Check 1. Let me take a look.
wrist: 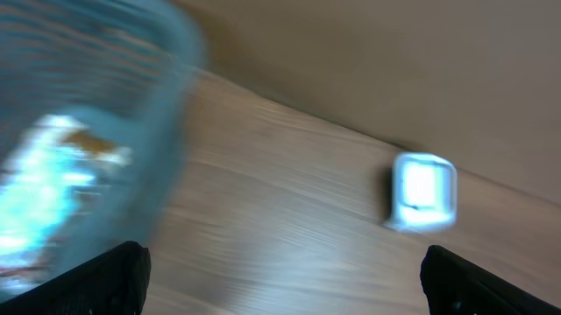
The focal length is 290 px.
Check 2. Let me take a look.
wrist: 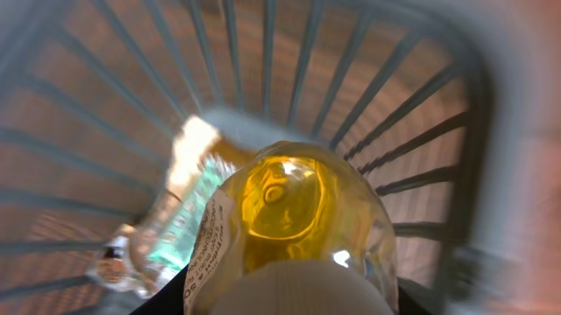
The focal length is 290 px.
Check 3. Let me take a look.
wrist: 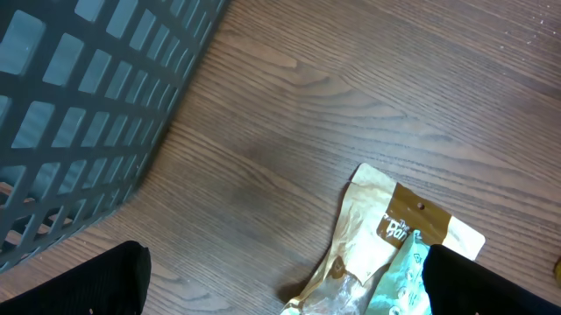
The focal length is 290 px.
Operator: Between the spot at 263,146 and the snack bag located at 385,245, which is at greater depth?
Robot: the spot at 263,146
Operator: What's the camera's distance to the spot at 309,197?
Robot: 32 cm
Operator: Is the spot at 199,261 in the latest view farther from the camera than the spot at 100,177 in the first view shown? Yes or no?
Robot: no
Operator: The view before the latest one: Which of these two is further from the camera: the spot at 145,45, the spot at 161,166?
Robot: the spot at 161,166
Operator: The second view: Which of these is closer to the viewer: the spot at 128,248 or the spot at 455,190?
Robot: the spot at 455,190
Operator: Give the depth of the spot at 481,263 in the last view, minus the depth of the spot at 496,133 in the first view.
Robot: -17 cm
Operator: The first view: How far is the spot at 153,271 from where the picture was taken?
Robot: 43 cm
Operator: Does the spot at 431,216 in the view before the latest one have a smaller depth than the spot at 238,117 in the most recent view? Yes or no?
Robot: yes
